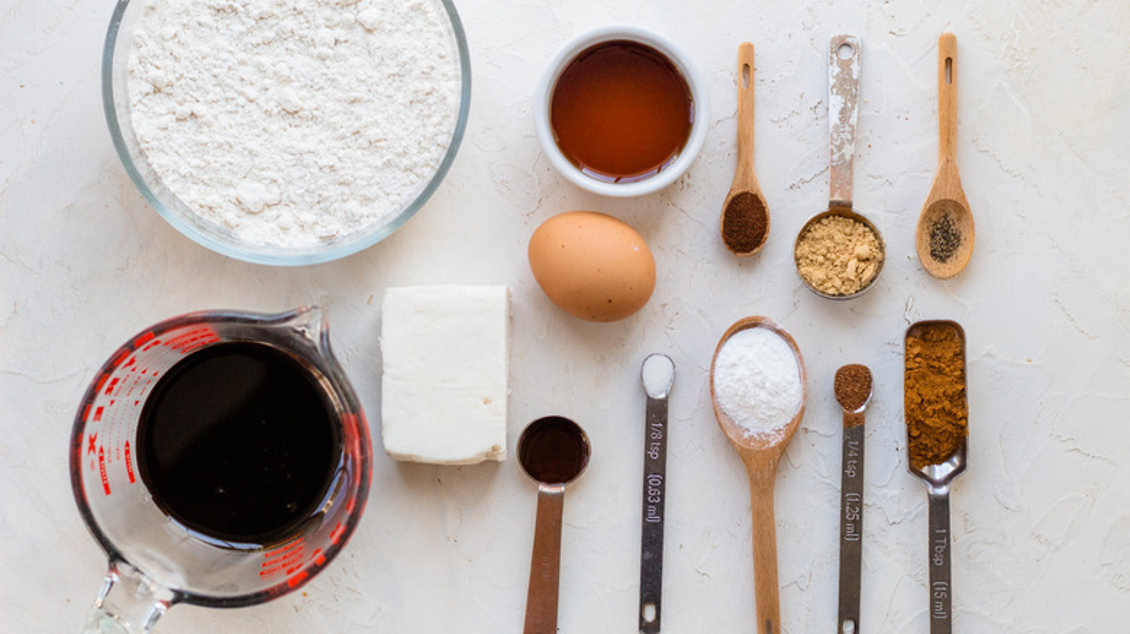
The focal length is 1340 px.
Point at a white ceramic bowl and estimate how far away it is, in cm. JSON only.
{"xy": [548, 99], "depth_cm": 60.8}
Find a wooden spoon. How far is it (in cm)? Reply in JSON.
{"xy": [946, 190], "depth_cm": 62.8}
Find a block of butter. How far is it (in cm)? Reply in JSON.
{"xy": [445, 374], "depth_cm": 60.7}
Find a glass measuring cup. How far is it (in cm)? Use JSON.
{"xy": [162, 539], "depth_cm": 55.6}
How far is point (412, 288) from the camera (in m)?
0.608
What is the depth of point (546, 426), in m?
0.630
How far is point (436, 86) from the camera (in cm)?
59.7
